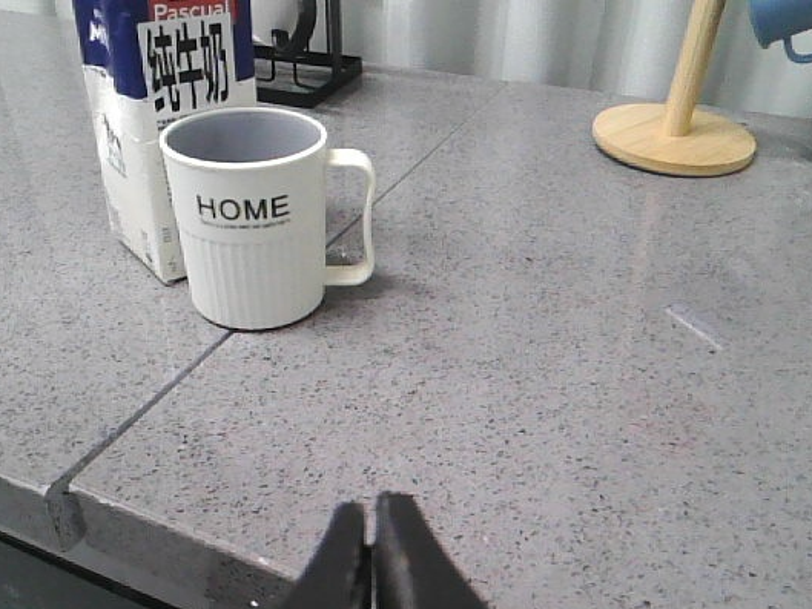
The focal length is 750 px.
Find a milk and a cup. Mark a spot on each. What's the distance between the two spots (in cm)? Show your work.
Milk: at (158, 129), depth ≈ 39.9 cm
Cup: at (257, 215), depth ≈ 36.5 cm
Offset in the image plane ≈ 7.6 cm
Depth offset = 39.9 - 36.5 = 3.4 cm
Total distance = sqrt(offset in the image plane^2 + depth offset^2) = sqrt(7.6^2 + 3.4^2) = 8.3 cm
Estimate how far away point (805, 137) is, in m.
0.65
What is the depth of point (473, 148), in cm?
62.5
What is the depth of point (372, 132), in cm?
65.3
